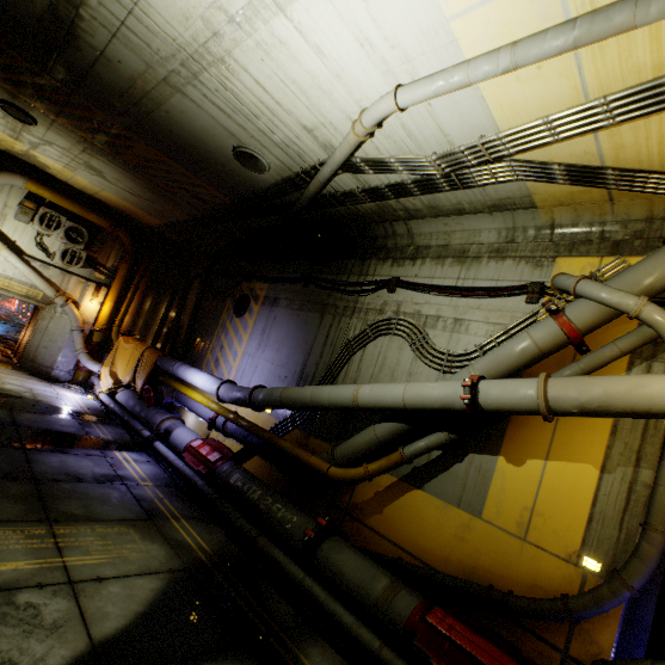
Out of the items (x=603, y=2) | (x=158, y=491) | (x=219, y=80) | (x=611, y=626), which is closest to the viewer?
(x=603, y=2)

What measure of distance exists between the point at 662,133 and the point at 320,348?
7.07m

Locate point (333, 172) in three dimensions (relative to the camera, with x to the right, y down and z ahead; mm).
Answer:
(28, -2946, 7230)

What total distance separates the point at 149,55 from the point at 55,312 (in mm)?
12399

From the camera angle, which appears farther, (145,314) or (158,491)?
(145,314)

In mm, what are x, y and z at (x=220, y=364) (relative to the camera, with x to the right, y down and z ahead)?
(-3635, 1081, 12413)

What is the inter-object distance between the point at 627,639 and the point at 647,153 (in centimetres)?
614

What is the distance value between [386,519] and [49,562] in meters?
5.02

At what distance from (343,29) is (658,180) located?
445 cm

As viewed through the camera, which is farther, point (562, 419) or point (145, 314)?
point (145, 314)

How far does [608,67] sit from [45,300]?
17.7 metres

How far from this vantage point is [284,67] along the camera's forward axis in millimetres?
5576

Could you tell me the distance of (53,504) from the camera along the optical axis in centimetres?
591

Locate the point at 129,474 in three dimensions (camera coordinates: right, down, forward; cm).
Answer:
(-433, 306, 809)

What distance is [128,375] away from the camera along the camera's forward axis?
13.8 meters

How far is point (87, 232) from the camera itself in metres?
15.6

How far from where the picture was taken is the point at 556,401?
15.3 feet

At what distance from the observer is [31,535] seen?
4.98 meters

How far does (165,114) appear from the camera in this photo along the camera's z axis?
780cm

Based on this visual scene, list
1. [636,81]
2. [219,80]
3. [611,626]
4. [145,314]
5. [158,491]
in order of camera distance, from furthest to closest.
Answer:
[145,314]
[158,491]
[219,80]
[611,626]
[636,81]

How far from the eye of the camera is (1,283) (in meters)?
14.0

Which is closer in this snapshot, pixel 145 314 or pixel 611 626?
pixel 611 626

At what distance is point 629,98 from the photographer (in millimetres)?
4133
